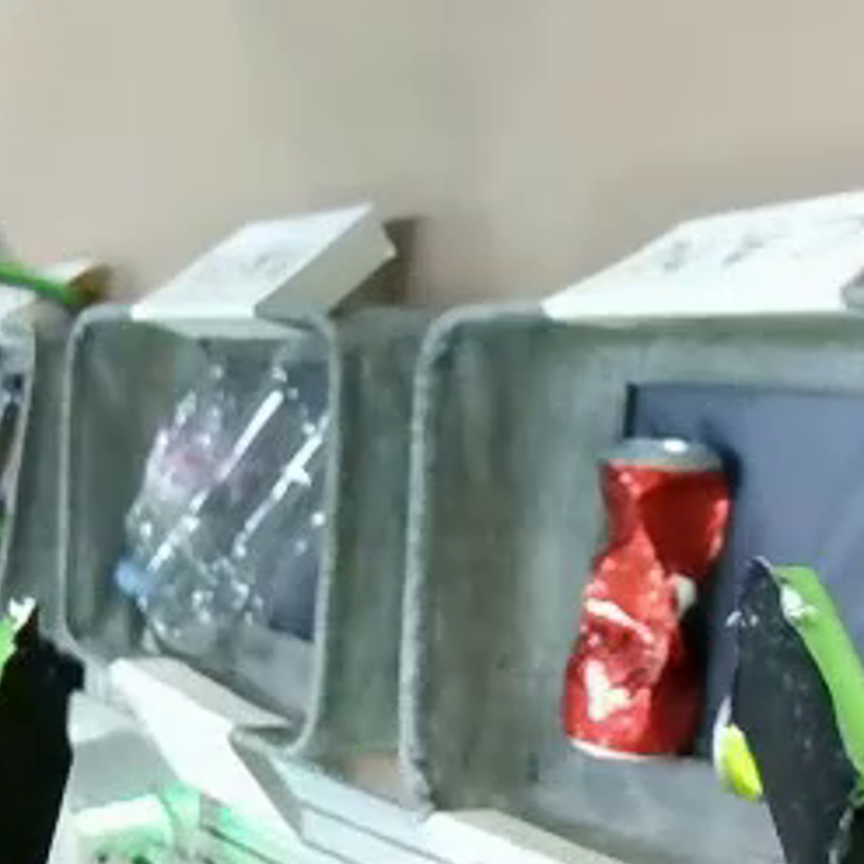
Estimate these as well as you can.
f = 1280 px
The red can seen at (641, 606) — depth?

Looking through the camera, the red can seen at (641, 606) is about 49.9 centimetres away.

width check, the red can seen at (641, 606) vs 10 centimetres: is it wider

no

